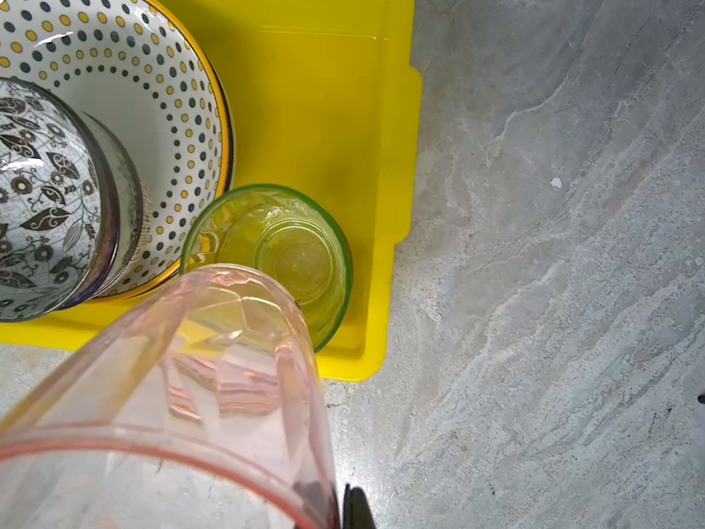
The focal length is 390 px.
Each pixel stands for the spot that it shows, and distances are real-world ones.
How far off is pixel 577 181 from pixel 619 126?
49mm

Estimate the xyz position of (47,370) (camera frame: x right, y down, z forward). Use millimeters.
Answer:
(-266, 87, 320)

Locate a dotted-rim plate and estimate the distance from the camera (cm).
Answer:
(135,49), 28.0 cm

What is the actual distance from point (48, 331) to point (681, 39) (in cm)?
48.0

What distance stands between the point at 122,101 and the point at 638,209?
0.397 m

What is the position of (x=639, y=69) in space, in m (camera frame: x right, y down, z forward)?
(0.217, -0.138, 0.316)

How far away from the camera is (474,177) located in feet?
1.039

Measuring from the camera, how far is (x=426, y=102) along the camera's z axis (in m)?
0.317

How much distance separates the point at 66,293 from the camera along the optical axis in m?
0.194

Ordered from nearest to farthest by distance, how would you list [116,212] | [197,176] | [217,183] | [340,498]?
[116,212]
[217,183]
[197,176]
[340,498]

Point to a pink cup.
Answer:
[184, 378]

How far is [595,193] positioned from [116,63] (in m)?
0.371

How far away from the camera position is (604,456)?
31.4 cm

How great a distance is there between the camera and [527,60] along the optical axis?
1.039 ft

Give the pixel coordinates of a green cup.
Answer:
[290,247]

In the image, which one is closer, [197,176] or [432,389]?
[197,176]

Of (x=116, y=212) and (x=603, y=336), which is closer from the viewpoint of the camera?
(x=116, y=212)

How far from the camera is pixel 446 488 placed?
0.315 m

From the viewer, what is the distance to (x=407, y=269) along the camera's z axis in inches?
12.47

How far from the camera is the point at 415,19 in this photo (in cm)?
31.8
